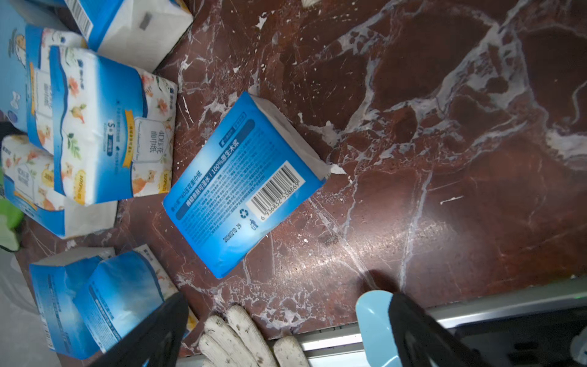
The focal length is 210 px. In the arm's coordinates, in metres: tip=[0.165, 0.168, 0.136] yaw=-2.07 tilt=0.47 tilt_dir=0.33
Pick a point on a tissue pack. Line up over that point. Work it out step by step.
Tissue pack: at (255, 171)
Spot straight below the gripper: (333, 217)
Offset right in the image ≈ -0.050 m
Offset up in the image ≈ 0.050 m
Image right, in the arm's axes = (cos(yaw), sin(yaw)) = (cos(-2.07), sin(-2.07)) = (-0.479, -0.878)
Image up, in the arm's axes = (-sin(yaw), cos(yaw)) = (0.878, -0.479)
Move = offset right × image right + offset up × image up = -0.050 × (-0.479, -0.878) + 0.050 × (0.878, -0.479) = (0.068, 0.020) m
New position = tip + move = (0.165, 0.168) + (0.068, 0.020) = (0.233, 0.188) m
Distance to move = √(0.068² + 0.020²) = 0.071 m
Lined up before moving (within 0.02 m)? 0.071 ≥ 0.02, so no
